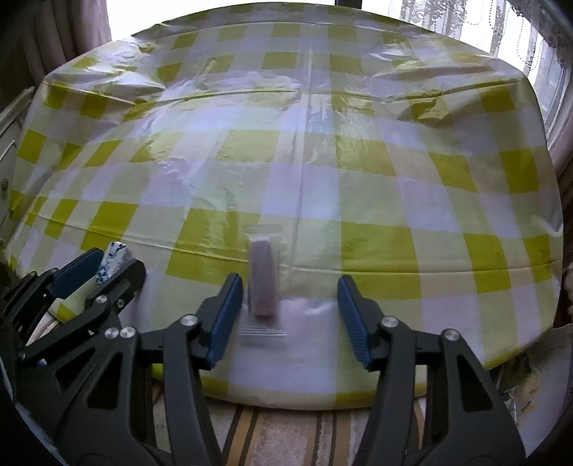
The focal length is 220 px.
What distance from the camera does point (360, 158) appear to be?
0.630 feet

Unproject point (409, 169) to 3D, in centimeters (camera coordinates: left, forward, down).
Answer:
(-11.6, 18.6, -5.3)

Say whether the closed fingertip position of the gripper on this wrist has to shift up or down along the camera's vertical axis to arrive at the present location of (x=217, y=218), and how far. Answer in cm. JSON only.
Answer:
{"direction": "up", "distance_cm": 4.1}

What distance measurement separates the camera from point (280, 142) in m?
0.203

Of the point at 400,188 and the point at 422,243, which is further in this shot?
the point at 400,188

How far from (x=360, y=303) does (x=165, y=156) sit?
0.719 ft

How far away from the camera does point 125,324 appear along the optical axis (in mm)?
104

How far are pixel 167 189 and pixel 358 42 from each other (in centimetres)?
41.6

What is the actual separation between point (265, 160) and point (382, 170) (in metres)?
0.105

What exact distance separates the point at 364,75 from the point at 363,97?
68mm

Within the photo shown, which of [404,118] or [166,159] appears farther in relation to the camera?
[404,118]

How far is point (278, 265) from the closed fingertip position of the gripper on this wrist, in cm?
1.4

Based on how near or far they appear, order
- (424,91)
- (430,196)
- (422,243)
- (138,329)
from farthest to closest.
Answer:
1. (424,91)
2. (430,196)
3. (422,243)
4. (138,329)

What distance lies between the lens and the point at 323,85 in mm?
271

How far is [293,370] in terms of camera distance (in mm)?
98

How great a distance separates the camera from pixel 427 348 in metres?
0.061

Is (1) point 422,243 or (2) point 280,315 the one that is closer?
(2) point 280,315

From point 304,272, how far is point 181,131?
216 mm

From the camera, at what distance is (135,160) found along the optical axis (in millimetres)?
196

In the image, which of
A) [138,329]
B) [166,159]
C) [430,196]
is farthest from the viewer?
[166,159]

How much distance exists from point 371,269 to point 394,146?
148mm

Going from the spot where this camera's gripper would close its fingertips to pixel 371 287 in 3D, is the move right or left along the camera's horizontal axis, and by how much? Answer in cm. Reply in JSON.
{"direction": "right", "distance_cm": 4.9}

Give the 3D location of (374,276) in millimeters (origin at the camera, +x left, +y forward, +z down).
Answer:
(-53, 128, 32)

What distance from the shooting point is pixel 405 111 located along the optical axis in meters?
0.240

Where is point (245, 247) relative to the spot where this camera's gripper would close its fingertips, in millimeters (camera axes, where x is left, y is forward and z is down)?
(29, 9, -22)

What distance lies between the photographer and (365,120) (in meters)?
0.232

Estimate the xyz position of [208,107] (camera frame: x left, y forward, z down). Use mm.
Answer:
(108, 254, -157)
